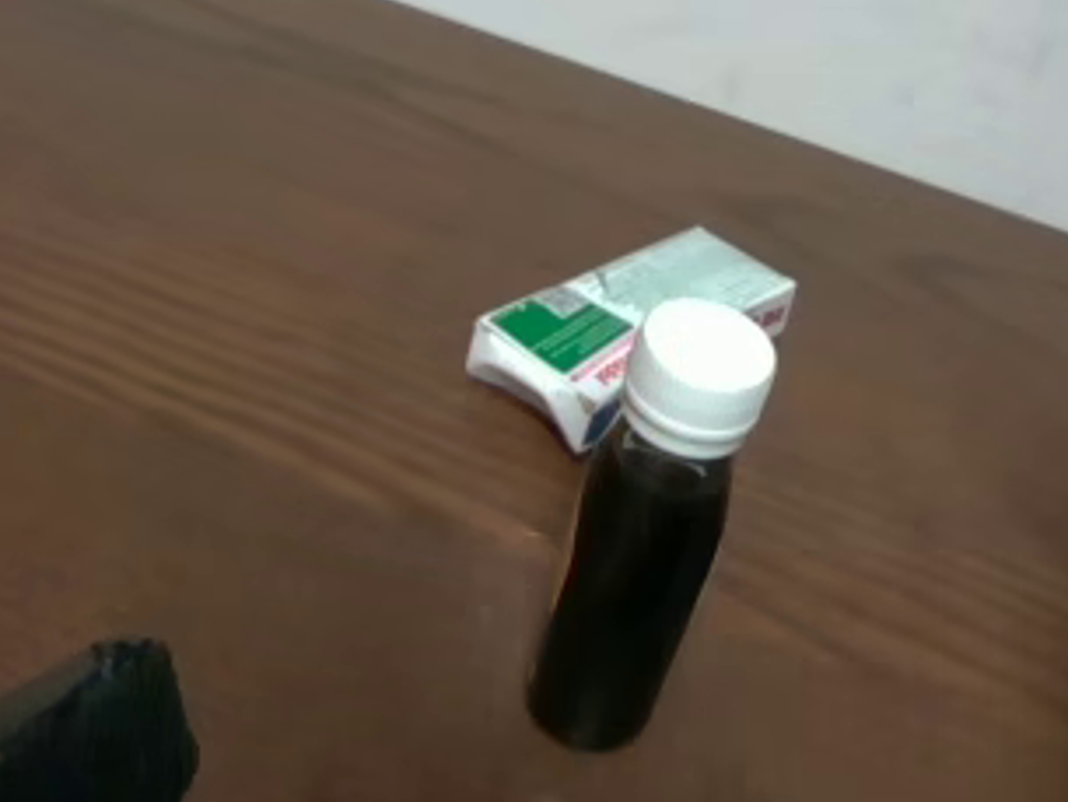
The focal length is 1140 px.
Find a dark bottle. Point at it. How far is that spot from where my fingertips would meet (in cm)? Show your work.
Where the fingertips would meet: pixel (687, 689), depth ≈ 9.5 cm
Dark bottle: pixel (702, 365), depth ≈ 23.0 cm
Forward = object depth - fingertip depth = 23.0 - 9.5 = 13.5 cm
Right of the fingertips ≈ 0.2 cm
Down from the fingertips ≈ -1.8 cm
Total distance = √(forward² + right² + down²) = √(13.5² + 0.2² + (-1.8)²) = 13.6 cm
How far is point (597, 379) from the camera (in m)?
0.350
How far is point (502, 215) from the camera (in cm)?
47.3
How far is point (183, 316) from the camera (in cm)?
36.7
